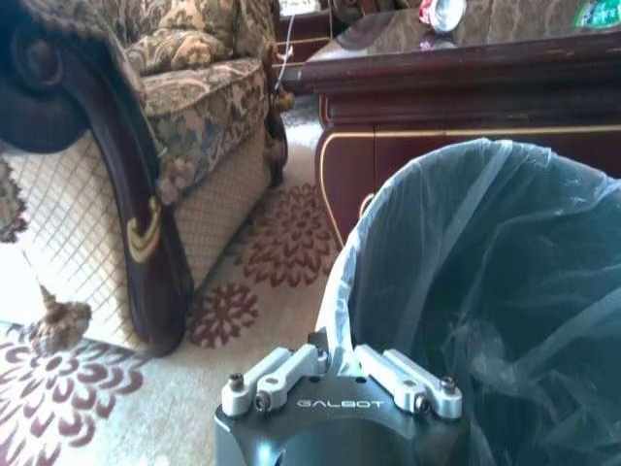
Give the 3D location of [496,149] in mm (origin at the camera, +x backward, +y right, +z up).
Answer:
(-215, 125, 43)

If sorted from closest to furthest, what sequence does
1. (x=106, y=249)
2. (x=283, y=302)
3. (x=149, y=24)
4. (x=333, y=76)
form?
(x=333, y=76)
(x=106, y=249)
(x=283, y=302)
(x=149, y=24)

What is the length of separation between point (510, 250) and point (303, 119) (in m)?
1.960

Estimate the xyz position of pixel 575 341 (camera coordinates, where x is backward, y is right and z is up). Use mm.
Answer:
(-236, 197, -61)

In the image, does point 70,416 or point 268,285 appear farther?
point 268,285

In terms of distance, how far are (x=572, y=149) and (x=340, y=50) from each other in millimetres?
407

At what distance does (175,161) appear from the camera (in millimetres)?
735

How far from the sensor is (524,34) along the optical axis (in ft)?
1.597

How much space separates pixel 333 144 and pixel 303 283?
0.458m

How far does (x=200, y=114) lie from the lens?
0.817 metres

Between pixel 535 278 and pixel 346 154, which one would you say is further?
pixel 346 154

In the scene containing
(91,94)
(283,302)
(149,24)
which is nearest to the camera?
(91,94)

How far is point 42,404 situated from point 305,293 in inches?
27.05

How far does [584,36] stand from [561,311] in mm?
356

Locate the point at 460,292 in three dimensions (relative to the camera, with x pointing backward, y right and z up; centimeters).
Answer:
(-25.5, 11.9, -3.6)

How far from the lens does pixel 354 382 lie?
0.445 ft

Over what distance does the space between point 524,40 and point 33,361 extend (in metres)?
1.238

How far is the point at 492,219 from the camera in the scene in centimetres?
23.4

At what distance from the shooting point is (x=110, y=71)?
0.601 m

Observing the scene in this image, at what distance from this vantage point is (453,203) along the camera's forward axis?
22.5 cm

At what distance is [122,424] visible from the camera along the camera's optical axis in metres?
0.708

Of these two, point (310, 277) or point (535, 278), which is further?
point (310, 277)

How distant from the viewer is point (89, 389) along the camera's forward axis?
0.785 meters
